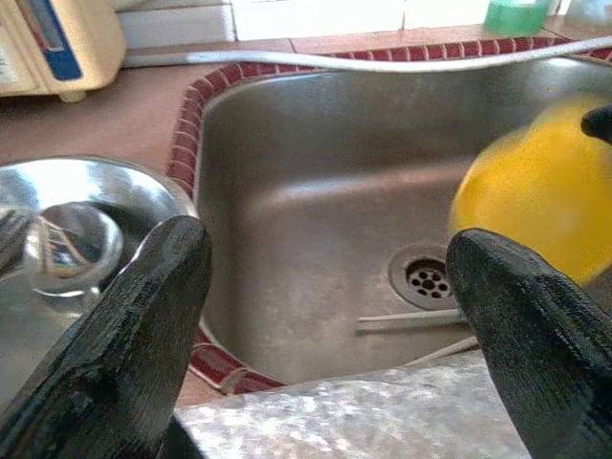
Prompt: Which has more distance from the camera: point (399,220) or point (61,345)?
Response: point (399,220)

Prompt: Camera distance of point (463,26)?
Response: 17.8 in

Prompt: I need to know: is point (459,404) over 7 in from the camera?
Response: no

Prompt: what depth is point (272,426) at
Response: 3.3 in

